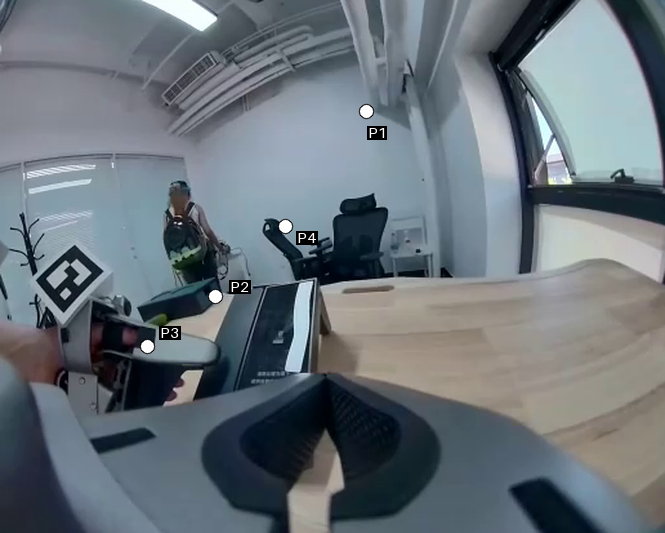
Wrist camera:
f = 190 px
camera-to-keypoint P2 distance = 0.6 m
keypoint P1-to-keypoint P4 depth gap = 0.6 m
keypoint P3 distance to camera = 0.1 m
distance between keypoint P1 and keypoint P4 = 1.7 m
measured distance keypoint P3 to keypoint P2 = 0.5 m
